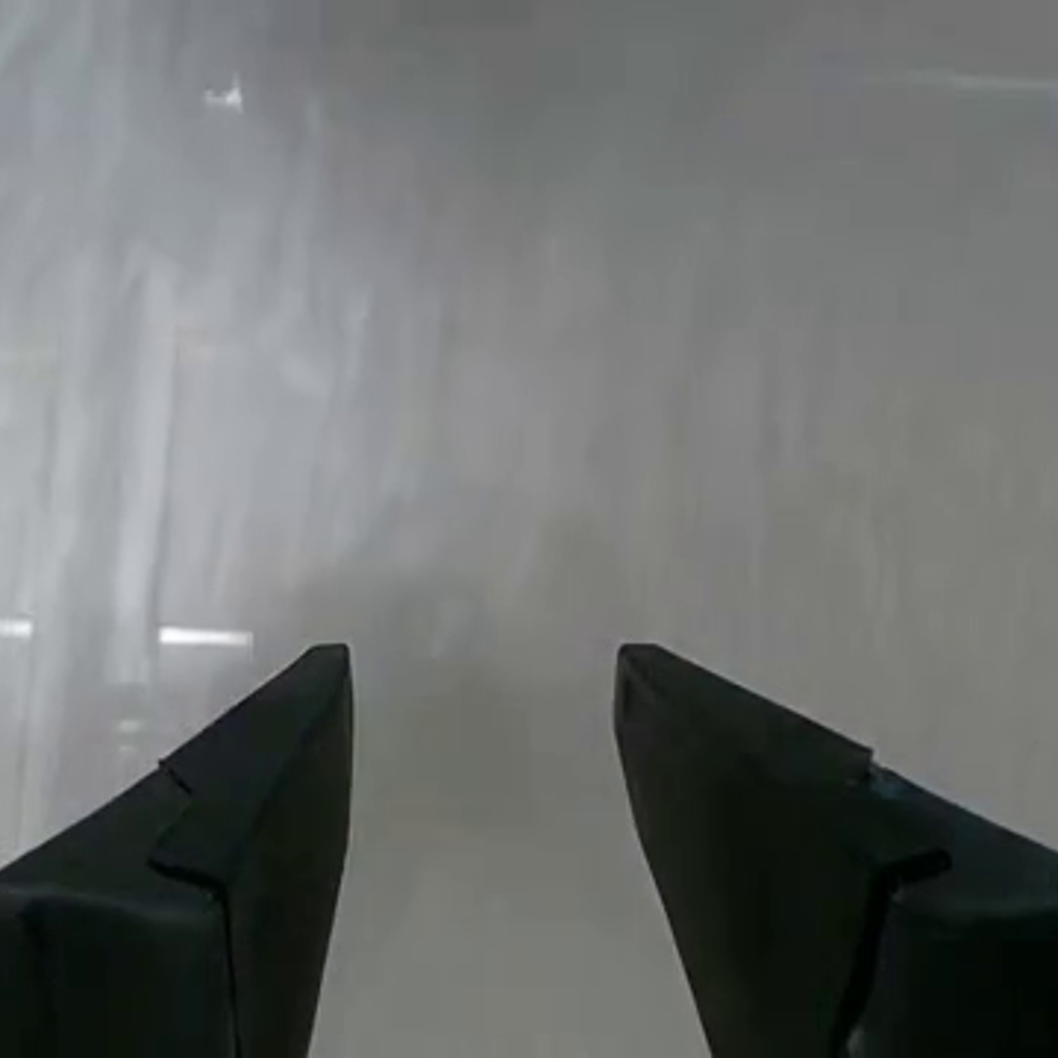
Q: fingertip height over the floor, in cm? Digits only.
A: 7.2
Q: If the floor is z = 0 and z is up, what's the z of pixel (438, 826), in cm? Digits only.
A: 0.0
